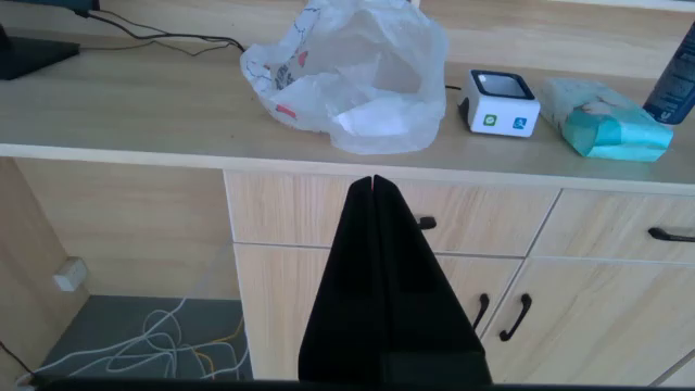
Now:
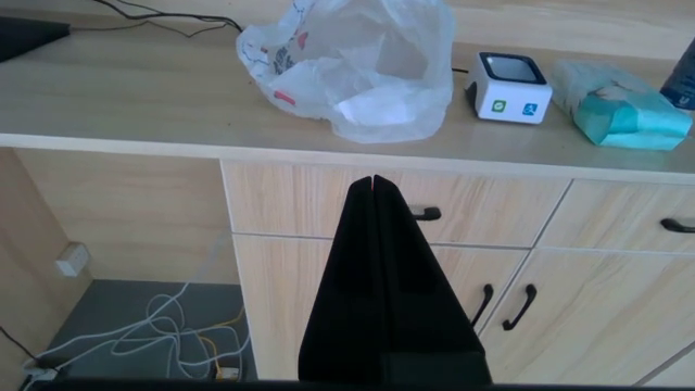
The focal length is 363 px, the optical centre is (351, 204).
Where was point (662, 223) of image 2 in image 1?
[650, 232]
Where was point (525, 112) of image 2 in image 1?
[515, 126]
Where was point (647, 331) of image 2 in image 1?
[642, 342]
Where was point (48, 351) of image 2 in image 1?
[43, 367]
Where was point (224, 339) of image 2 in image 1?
[221, 355]
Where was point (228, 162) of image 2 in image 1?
[231, 172]
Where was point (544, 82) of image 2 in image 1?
[532, 97]
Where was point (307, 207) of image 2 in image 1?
[307, 217]
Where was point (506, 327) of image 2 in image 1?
[503, 338]
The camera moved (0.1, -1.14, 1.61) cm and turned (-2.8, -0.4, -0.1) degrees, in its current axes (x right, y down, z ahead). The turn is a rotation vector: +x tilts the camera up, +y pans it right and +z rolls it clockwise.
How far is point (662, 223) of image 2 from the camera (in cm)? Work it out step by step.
In image 1: (650, 232)
Lens distortion: small
With the camera's turn undone = (650, 232) rotated by (2.8, 0.4, 0.1) degrees = (653, 215)
Shift in x = 653 − 662 = -9 px, too small to triangulate
Depth ≈ 51.3 cm
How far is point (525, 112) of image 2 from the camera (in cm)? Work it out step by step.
In image 1: (515, 126)
Lens distortion: small
With the camera's turn undone = (515, 126) rotated by (2.8, 0.4, 0.1) degrees = (520, 107)
Shift in x = 520 − 525 = -5 px, too small to triangulate
Depth ≈ 51.1 cm
